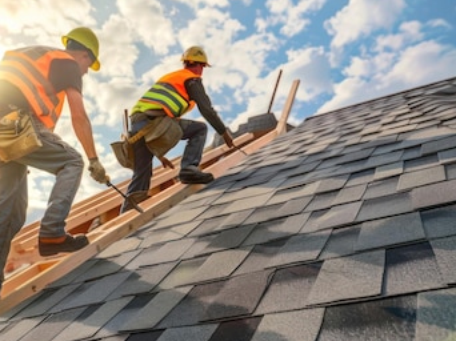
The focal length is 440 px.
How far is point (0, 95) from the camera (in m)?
2.429
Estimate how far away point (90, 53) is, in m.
2.875
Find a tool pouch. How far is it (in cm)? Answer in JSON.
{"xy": [14, 136], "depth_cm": 230.9}
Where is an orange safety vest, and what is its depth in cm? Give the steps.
Location: (35, 80)
Opposite edges: (16, 49), (55, 127)
Size in the image = sqrt((55 - 16)^2 + (127 - 49)^2) = 87 px
Physical size ≈ 48.7 cm
Distance from the camera = focal length * physical size / size in the image = 440 * 48.7 / 87 = 246.3 cm
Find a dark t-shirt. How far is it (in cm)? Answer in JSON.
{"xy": [16, 97], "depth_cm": 243.9}
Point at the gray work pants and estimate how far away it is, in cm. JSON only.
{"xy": [16, 203], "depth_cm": 247.6}
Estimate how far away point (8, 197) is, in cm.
244.1
